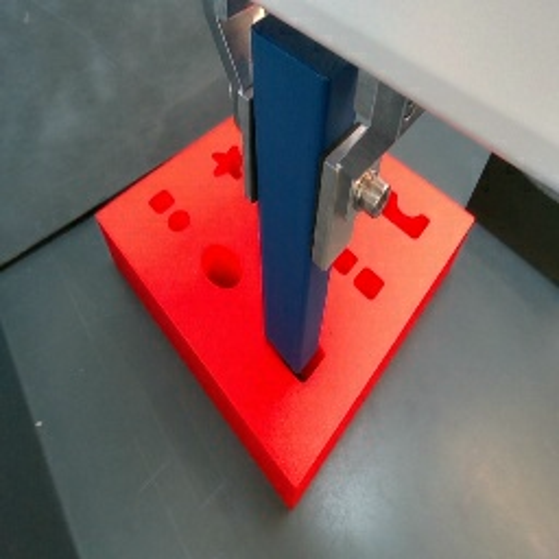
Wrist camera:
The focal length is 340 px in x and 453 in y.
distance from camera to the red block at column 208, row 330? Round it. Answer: Approximately 9 in
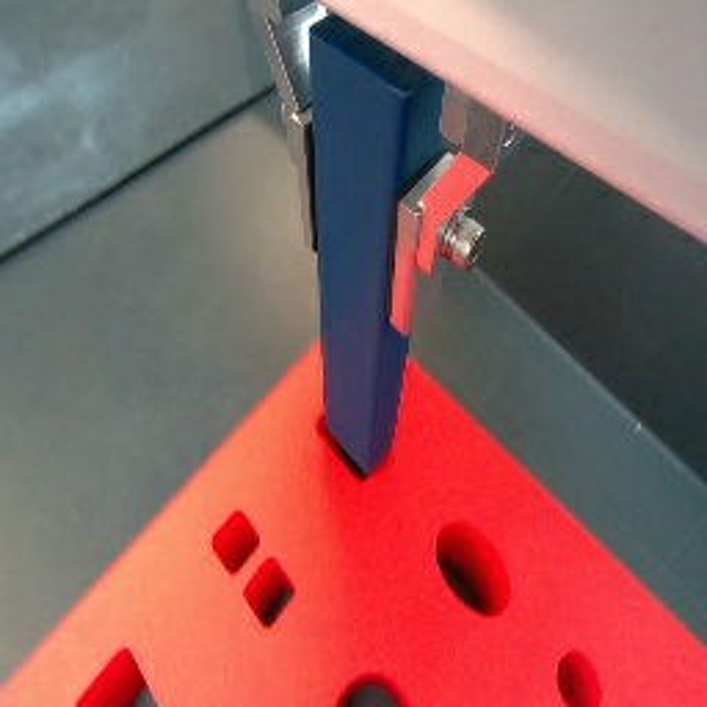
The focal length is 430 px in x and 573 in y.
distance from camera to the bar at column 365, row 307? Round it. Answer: Approximately 6 in
